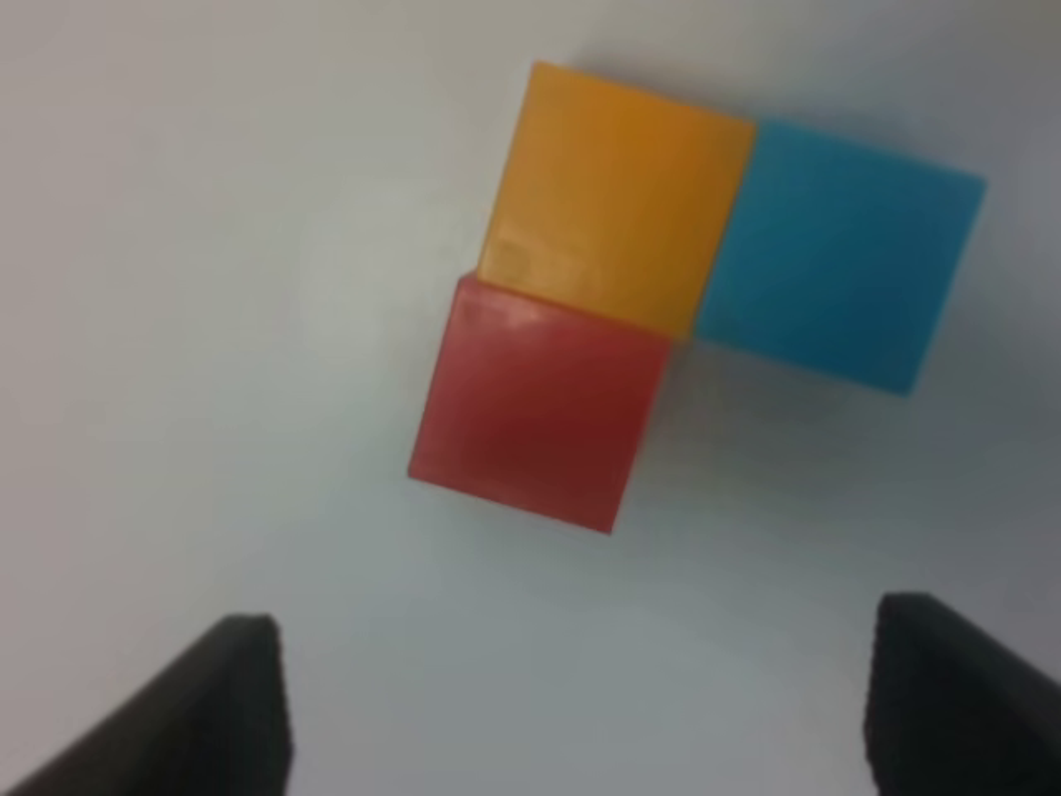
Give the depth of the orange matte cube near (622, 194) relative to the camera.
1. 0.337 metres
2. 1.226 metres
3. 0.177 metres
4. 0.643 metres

3.

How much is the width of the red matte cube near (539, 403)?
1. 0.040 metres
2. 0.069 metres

1.

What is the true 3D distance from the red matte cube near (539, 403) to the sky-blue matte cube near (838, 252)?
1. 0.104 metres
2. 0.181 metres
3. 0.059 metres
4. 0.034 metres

3.

